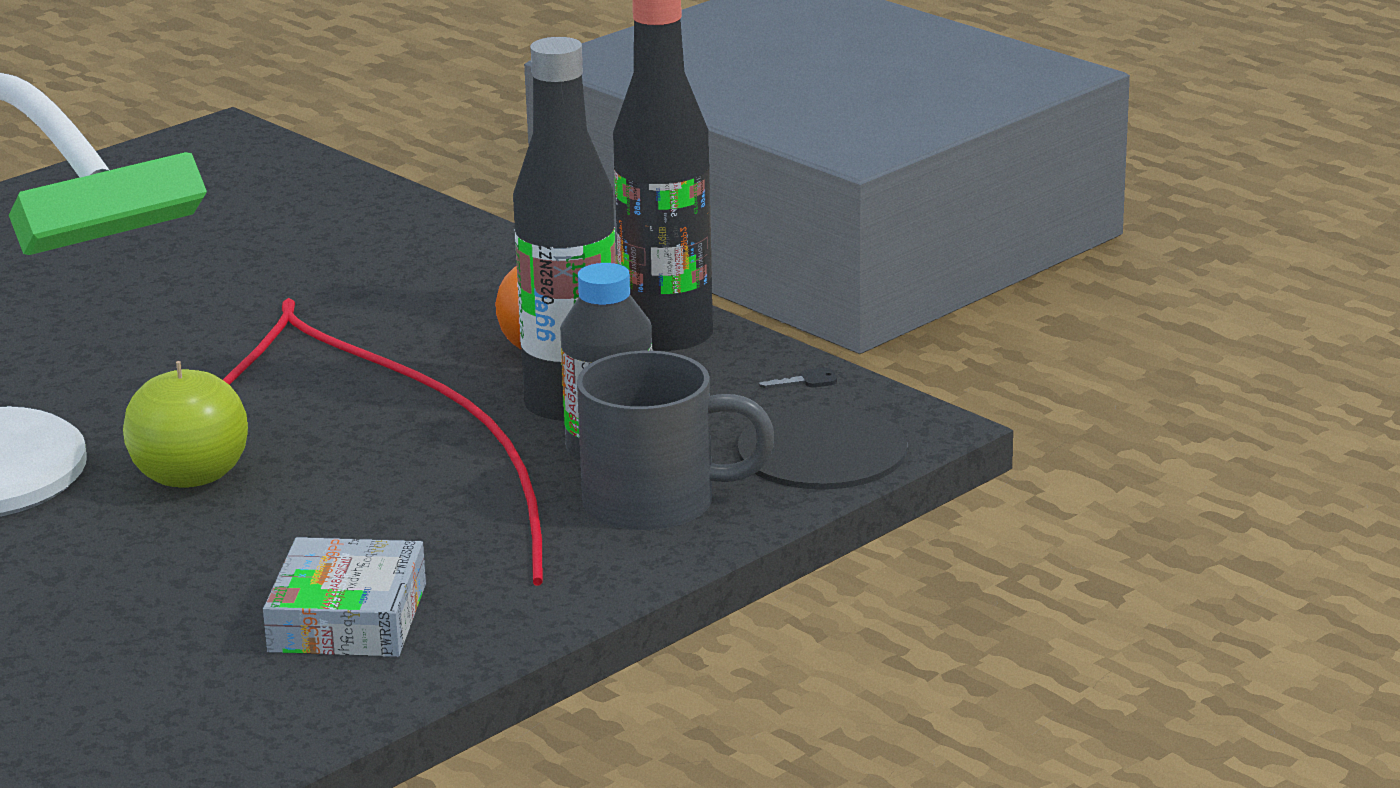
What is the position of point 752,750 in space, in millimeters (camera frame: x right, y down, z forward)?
(46, 314, 2625)

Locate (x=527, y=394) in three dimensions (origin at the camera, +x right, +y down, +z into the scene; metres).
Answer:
(-0.106, 0.000, 1.827)

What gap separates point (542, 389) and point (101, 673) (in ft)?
1.189

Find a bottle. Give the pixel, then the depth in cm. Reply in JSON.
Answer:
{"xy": [556, 217], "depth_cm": 175.7}

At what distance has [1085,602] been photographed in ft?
9.319

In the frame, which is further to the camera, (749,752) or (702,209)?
(749,752)

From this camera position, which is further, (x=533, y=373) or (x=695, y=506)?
(x=533, y=373)

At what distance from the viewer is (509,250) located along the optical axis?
2.052 meters

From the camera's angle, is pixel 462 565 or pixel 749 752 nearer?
pixel 462 565

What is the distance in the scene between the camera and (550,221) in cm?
175.9

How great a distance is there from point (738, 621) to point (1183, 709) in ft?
1.415

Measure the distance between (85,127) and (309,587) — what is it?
256.3 cm

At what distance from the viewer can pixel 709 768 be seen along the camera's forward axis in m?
2.601

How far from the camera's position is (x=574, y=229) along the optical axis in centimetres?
176.1

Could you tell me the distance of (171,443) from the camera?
1.711 m

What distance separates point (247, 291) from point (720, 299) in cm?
151.8

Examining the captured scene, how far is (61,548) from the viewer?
1688 mm

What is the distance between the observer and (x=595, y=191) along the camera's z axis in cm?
176.2
